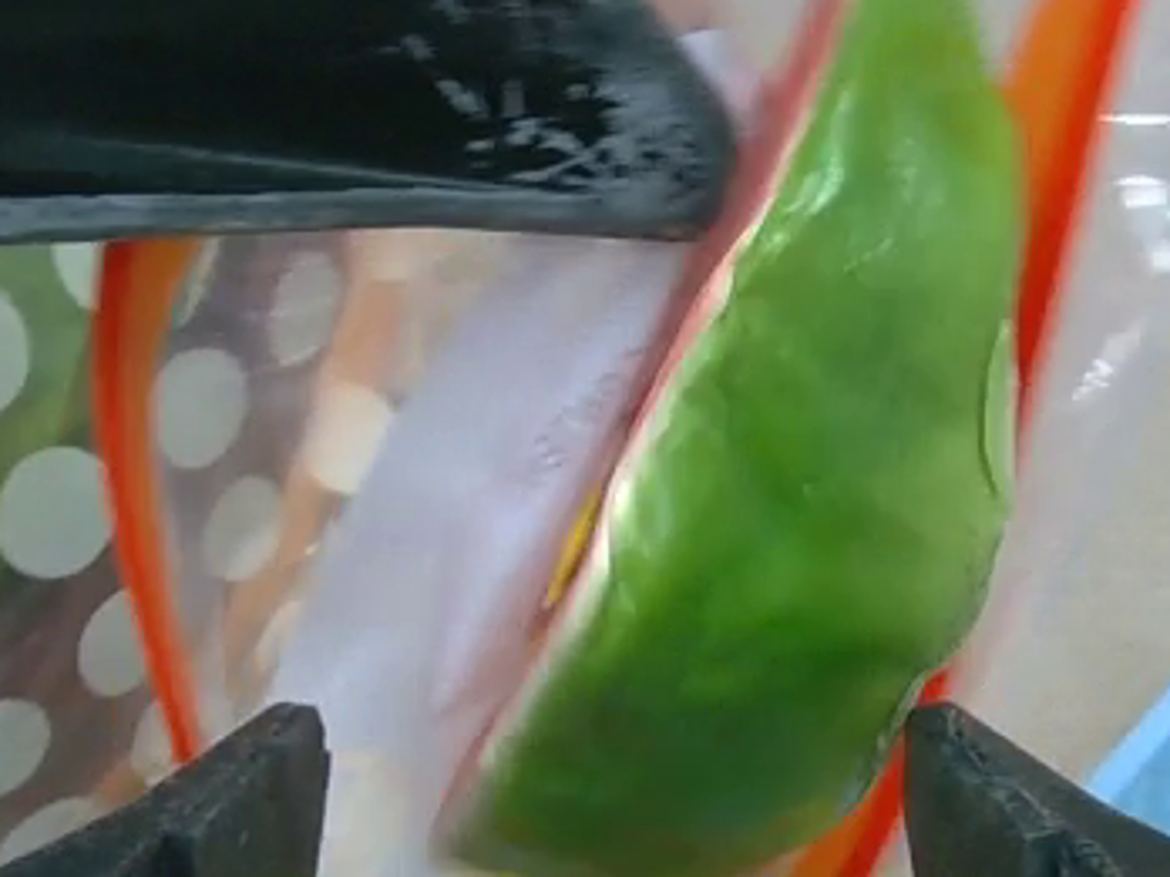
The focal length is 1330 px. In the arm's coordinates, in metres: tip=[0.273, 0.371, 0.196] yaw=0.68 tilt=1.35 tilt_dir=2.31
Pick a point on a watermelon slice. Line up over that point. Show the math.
Watermelon slice: pixel (791, 525)
Going straight down, the gripper lands at: (614, 732)
Gap right in the image ≈ 0.025 m
Gap up in the image ≈ 0.008 m
Image right, in the arm's axes = (cos(yaw), sin(yaw)) = (cos(0.68), sin(0.68)) = (0.778, 0.629)
Image up, in the arm's axes = (-sin(yaw), cos(yaw)) = (-0.629, 0.778)
Move = gap right × image right + gap up × image up = 0.025 × (0.778, 0.629) + 0.008 × (-0.629, 0.778) = (0.014, 0.022) m
Goal = tip + move = (0.273, 0.371) + (0.014, 0.022) = (0.287, 0.393) m
Length of the move = √(0.014² + 0.022²) = 0.026 m
Already lined up (within 0.02 m)? 0.026 ≥ 0.02, so no
